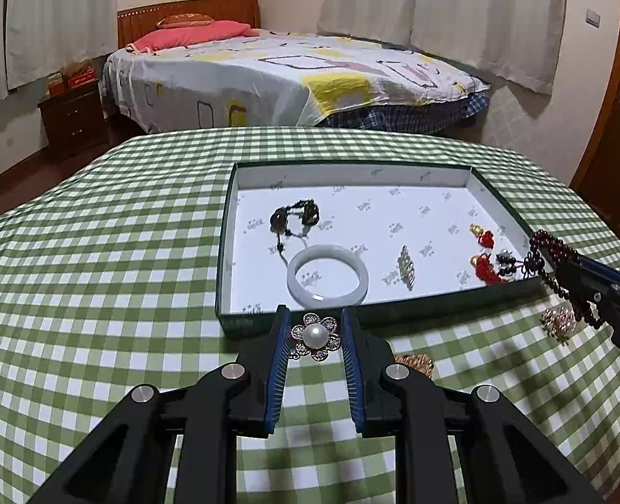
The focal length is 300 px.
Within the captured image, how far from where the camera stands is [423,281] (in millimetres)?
258

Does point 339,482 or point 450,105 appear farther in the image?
point 450,105

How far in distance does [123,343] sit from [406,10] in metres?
2.069

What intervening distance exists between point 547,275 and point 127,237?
37.6 cm

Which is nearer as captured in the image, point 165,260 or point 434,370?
point 434,370

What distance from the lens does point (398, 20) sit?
136.9 centimetres

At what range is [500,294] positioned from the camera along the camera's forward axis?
0.737ft

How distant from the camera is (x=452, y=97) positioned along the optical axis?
3.450 feet

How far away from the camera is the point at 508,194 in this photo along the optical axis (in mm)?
398

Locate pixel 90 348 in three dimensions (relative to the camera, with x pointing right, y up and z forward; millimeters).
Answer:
(-178, -80, 183)

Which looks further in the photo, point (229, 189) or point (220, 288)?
point (229, 189)

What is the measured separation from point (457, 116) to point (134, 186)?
1.415m

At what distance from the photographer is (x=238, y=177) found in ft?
1.112

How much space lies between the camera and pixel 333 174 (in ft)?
1.165

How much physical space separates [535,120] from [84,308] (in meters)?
1.972

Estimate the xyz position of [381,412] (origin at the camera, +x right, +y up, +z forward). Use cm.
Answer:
(1.8, -4.1, 6.6)

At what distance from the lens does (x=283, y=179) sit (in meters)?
0.351
